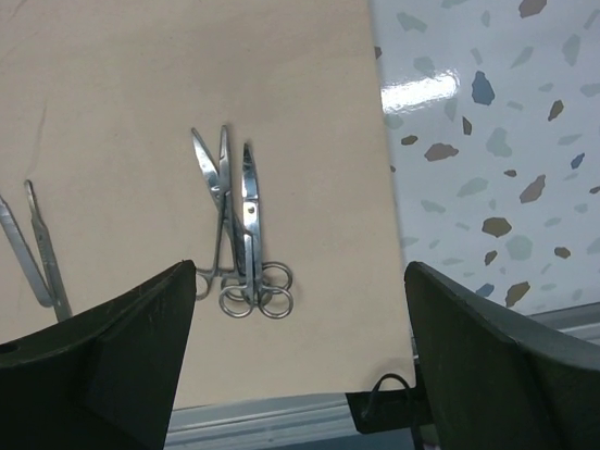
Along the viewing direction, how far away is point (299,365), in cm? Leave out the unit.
36.4
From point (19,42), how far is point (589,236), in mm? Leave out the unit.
392
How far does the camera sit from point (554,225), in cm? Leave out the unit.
30.1
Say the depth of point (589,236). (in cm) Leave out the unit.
30.5
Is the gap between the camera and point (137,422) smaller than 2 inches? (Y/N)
N
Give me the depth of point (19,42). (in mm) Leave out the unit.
240
